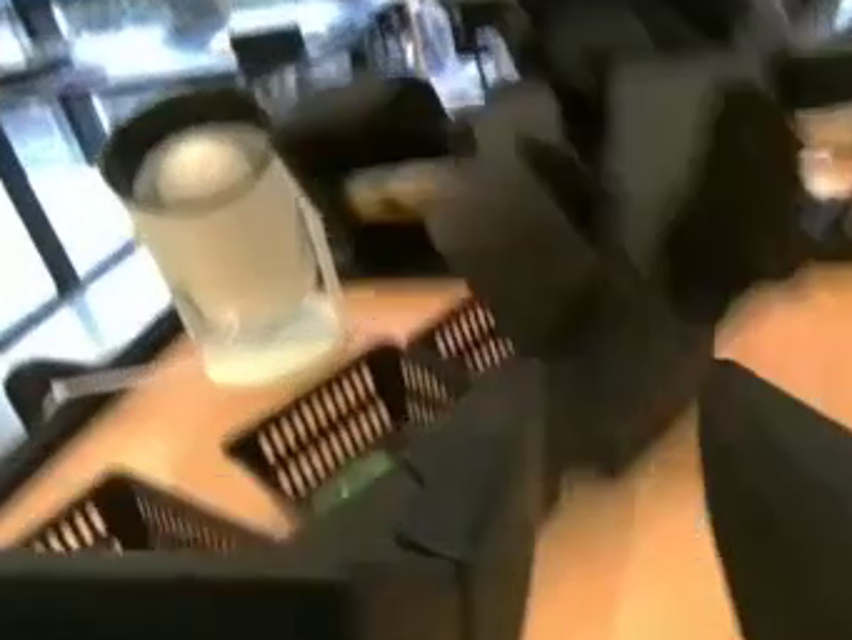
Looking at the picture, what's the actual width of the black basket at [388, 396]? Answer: 4.8 centimetres
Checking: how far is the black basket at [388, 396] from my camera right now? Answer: 47.8 centimetres
